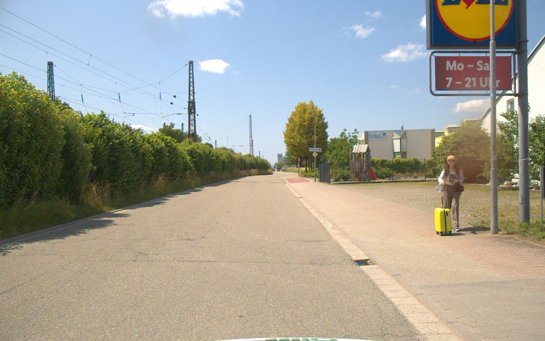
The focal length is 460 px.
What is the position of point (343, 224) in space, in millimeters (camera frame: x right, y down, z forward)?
(1741, 1422, 12016)

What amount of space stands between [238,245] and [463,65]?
6.02 metres

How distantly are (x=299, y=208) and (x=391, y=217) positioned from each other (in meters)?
4.89

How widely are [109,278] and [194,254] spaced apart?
1.95 meters

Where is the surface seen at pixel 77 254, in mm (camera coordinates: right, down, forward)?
(-3452, 1431, 7936)

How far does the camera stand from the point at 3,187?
10261mm

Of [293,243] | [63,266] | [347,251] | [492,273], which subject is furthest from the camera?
[293,243]

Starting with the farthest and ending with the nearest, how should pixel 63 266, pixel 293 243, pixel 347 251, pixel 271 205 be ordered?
pixel 271 205
pixel 293 243
pixel 347 251
pixel 63 266

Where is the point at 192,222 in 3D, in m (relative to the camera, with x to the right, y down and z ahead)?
(-2.32, 1.42, 12.57)

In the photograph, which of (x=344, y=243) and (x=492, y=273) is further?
(x=344, y=243)

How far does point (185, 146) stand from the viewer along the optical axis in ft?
125

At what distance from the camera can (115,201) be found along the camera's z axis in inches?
678

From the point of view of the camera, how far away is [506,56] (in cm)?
996

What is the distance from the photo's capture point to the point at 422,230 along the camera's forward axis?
33.4 feet

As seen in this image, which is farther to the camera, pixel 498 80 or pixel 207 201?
pixel 207 201

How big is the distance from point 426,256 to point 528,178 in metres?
3.92

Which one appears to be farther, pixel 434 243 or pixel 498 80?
pixel 498 80

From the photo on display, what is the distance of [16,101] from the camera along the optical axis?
11386 millimetres

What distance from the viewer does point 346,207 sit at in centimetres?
1650

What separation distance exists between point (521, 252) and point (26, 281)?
24.2 feet

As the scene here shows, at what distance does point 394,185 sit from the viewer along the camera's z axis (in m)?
29.3

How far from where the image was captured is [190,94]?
51948mm

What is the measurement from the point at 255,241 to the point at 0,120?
6.54 m
